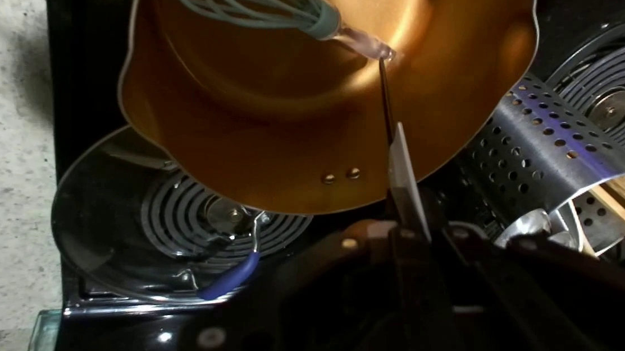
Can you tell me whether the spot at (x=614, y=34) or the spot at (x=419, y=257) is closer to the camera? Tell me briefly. Going with the spot at (x=419, y=257).
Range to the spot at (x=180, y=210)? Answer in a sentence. The spot at (x=180, y=210) sits about 44 cm away.
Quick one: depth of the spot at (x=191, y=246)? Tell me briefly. 48 cm, roughly.
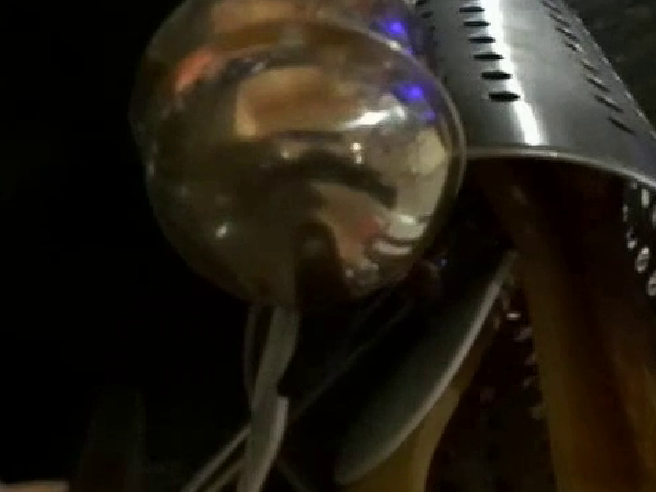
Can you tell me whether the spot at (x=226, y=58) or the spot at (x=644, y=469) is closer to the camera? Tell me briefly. Going with the spot at (x=226, y=58).
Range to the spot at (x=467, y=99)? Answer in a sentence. The spot at (x=467, y=99) sits about 24 cm away.
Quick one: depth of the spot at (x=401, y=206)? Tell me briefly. 18 cm, roughly.
